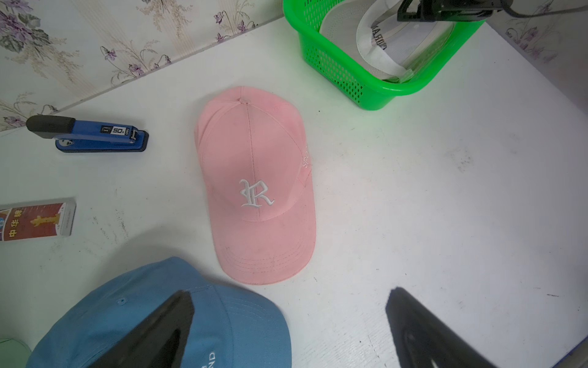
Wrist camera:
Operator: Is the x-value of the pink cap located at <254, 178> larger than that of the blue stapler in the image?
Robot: yes
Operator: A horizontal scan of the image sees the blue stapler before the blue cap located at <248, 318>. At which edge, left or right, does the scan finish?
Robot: right
